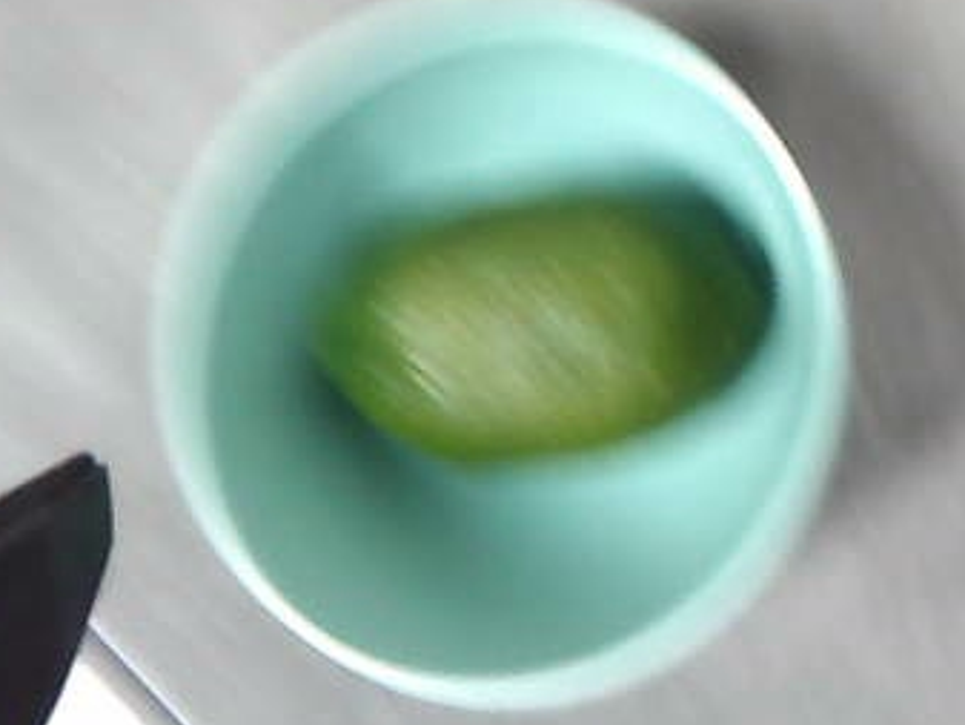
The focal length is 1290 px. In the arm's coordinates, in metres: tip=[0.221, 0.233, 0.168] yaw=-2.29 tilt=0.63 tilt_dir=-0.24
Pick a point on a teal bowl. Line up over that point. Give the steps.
Teal bowl: pixel (625, 551)
Where the gripper would land: (766, 464)
Offset right in the picture ~ -0.032 m
Offset up in the picture ~ -0.018 m
Picture right, in the arm's axes = (cos(yaw), sin(yaw)) = (cos(-2.29), sin(-2.29)) = (-0.659, -0.752)
Picture up, in the arm's axes = (-sin(yaw), cos(yaw)) = (0.752, -0.659)
Move = offset right * picture right + offset up * picture up = -0.032 * (-0.659, -0.752) + (-0.018) * (0.752, -0.659) = (0.008, 0.036) m
Target = tip + move = (0.221, 0.233) + (0.008, 0.036) = (0.229, 0.269) m
Distance to move = sqrt(0.008**2 + 0.036**2) = 0.037 m
Lined up to begin with (within 0.02 m)? 0.037 >= 0.02, so no
